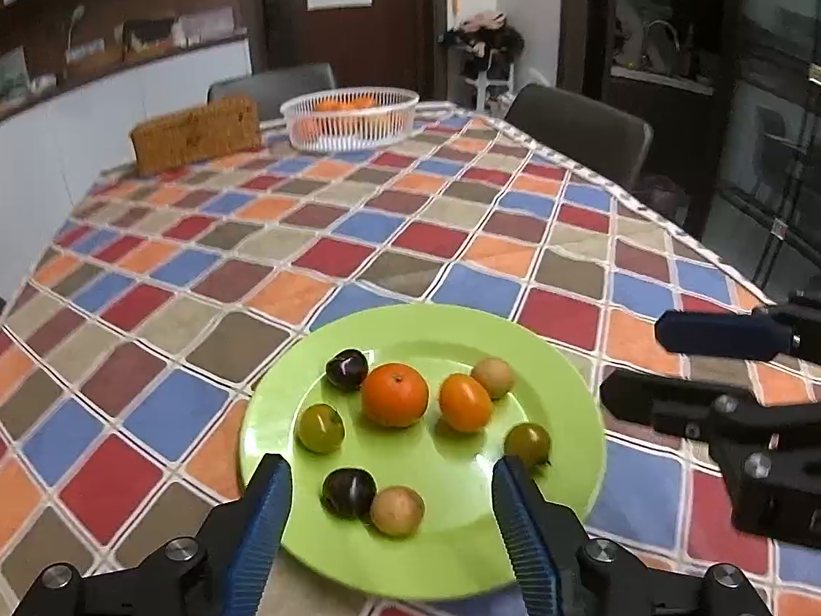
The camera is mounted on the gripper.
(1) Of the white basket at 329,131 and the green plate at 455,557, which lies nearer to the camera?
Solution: green plate
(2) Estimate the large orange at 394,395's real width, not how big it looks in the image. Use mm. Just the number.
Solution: 40
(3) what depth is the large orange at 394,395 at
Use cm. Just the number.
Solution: 26.2
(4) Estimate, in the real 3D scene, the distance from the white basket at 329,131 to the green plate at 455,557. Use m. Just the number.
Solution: 0.724
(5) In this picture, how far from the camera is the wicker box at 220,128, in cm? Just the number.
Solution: 73.1
